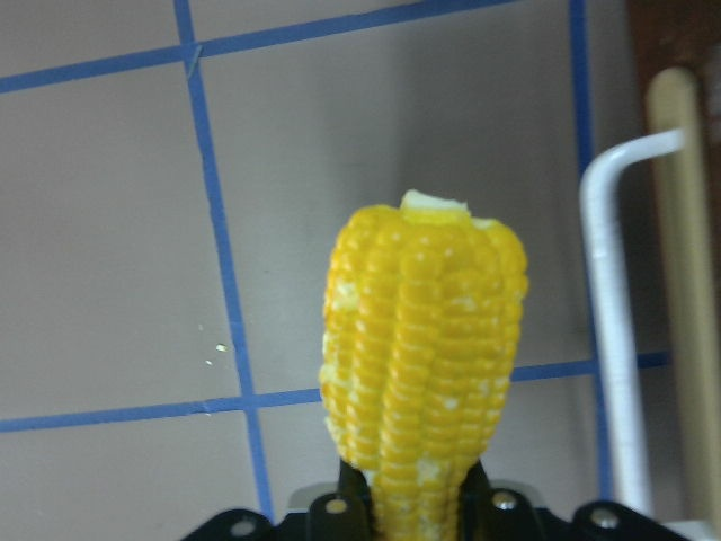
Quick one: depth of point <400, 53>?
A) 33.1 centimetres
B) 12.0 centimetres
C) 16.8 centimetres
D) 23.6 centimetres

A)

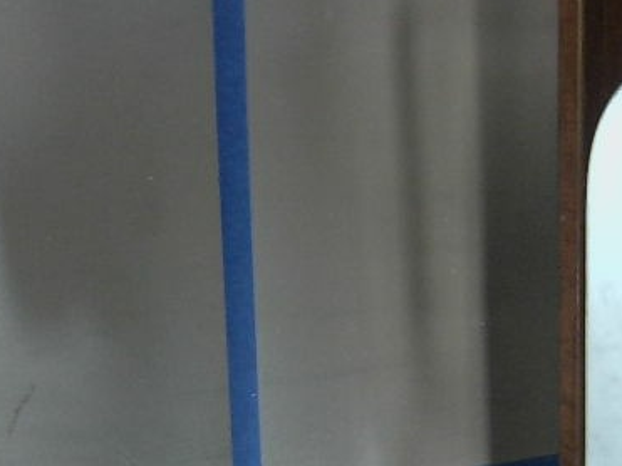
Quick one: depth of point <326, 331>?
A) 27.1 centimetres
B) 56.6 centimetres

A)

